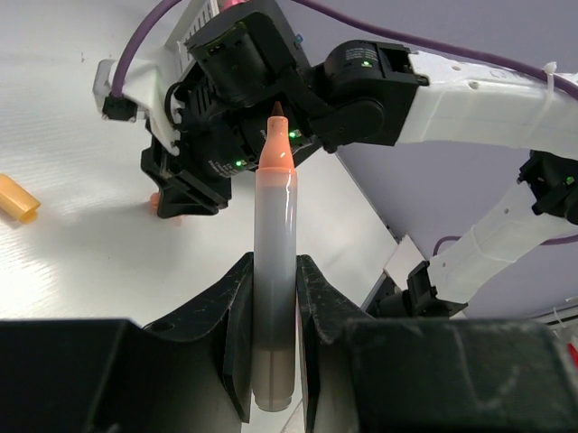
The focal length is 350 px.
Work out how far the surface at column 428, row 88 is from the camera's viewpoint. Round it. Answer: The depth is 25 centimetres.
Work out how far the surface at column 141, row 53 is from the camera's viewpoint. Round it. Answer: The depth is 52 centimetres.
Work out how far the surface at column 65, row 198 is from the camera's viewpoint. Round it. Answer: The depth is 34 centimetres.
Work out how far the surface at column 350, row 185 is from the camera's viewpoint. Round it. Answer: The depth is 78 centimetres.
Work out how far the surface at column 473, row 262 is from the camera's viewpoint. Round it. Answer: The depth is 44 centimetres.
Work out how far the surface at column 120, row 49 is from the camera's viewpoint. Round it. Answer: The depth is 49 centimetres.
